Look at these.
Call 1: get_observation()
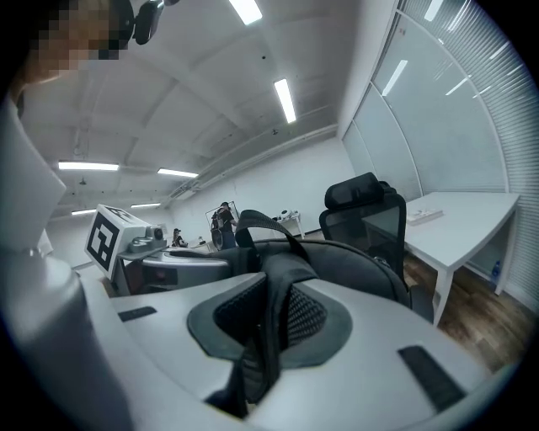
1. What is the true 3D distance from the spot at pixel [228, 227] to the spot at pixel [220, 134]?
2.69 m.
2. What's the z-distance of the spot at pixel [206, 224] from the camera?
4.63 m.
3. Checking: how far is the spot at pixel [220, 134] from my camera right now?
3.21 m.
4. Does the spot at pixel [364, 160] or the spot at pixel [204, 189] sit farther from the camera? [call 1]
The spot at pixel [204, 189].
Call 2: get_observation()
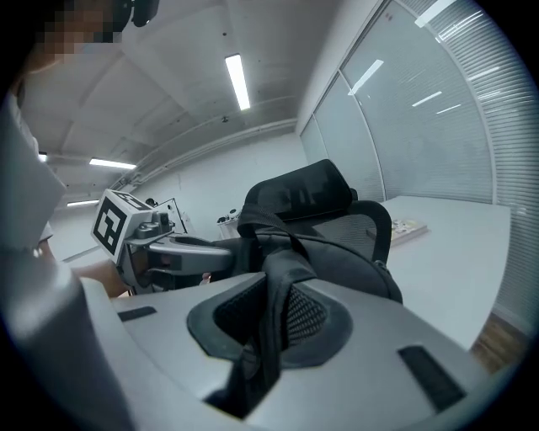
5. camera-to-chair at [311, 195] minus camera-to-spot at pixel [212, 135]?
-2.49 m.
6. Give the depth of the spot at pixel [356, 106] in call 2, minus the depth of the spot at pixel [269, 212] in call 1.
-2.87 m.
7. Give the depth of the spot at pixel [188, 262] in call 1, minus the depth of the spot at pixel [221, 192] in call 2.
-3.15 m.
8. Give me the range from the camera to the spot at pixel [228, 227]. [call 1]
2.67 m.
